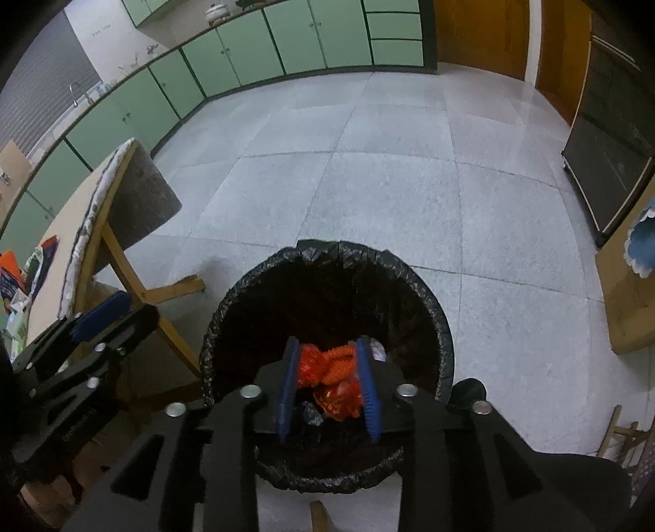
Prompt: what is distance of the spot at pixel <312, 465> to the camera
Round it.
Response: It's about 26 cm away.

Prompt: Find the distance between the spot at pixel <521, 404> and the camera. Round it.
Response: It's about 43 cm away.

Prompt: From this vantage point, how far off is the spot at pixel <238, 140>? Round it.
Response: Roughly 121 cm from the viewpoint.

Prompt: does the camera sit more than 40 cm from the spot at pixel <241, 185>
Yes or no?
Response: yes

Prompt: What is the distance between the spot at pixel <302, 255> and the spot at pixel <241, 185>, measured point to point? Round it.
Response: Around 79 cm.

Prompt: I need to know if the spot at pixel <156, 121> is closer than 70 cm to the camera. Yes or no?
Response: no

